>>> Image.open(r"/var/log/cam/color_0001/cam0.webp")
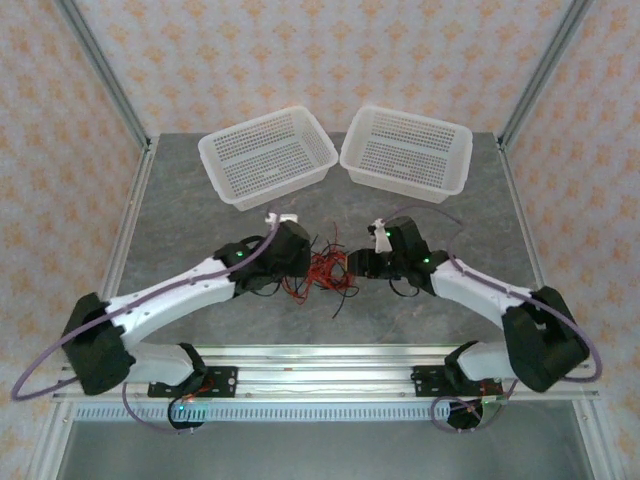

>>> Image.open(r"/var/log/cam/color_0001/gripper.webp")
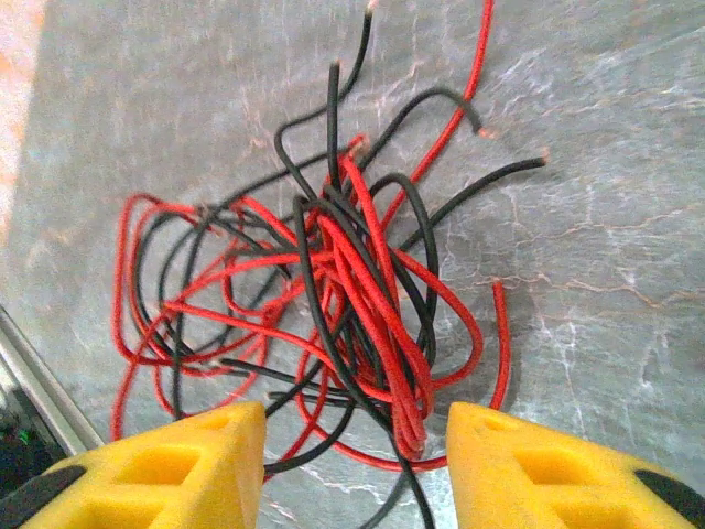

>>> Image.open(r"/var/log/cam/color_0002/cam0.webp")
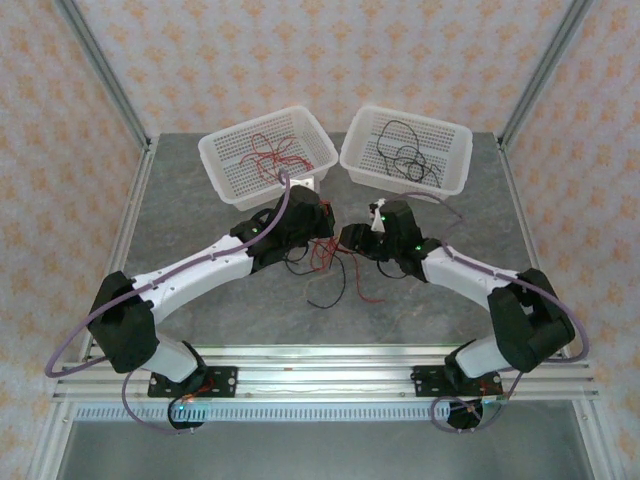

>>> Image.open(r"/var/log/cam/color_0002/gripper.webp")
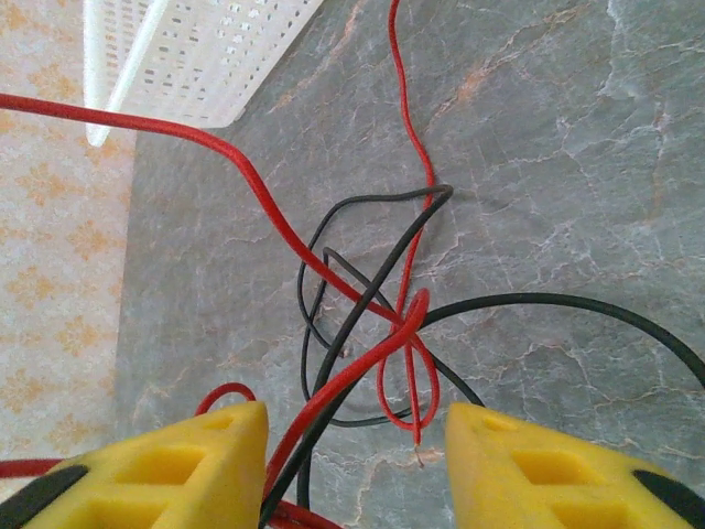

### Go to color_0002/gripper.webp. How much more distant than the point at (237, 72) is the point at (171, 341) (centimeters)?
14.0

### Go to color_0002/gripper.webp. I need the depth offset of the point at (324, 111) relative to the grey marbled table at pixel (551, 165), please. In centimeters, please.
11.3

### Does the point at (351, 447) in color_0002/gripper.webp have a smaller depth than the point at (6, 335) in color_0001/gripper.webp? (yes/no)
Yes.

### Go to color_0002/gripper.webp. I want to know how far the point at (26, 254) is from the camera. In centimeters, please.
58.2

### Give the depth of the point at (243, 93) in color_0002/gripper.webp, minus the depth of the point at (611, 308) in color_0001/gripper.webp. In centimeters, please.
20.3

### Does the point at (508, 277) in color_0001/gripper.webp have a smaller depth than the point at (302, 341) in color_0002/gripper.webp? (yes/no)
Yes.

